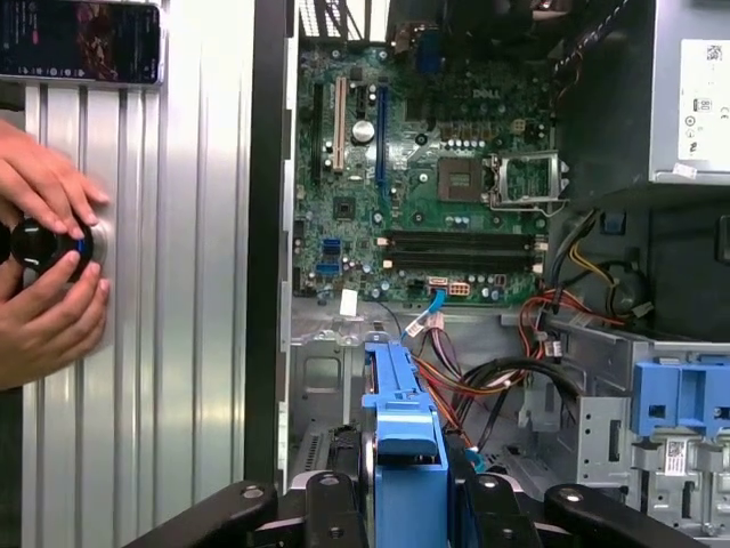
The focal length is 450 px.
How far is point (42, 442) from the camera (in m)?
0.451
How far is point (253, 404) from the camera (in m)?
0.278
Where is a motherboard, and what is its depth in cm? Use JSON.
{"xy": [424, 166], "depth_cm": 42.9}
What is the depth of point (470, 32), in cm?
33.9
